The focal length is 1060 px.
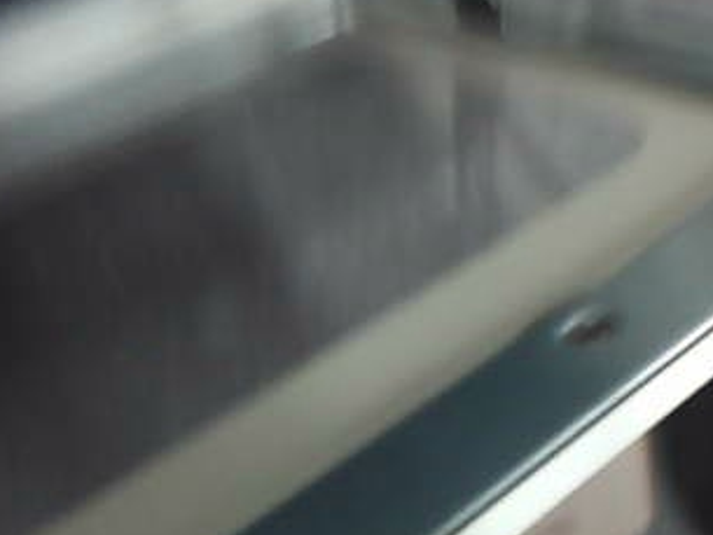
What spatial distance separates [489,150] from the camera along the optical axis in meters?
0.228

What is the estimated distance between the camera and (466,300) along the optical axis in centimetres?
16.3

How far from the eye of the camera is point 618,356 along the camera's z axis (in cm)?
13.2

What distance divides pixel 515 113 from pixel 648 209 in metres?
0.067

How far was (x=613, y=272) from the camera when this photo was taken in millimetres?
158

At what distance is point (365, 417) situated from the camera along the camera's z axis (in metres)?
0.142

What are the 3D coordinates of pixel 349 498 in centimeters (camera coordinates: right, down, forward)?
(-0.1, 2.8, 12.5)

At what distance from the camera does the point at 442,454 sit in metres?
0.126

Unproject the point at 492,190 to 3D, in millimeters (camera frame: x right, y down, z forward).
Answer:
(26, -15, 207)

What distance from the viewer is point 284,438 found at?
0.143m

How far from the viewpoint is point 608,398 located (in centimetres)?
12.5

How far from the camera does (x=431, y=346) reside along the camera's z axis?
153 millimetres

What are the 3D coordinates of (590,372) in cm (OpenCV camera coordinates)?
(2.9, 1.3, 13.0)
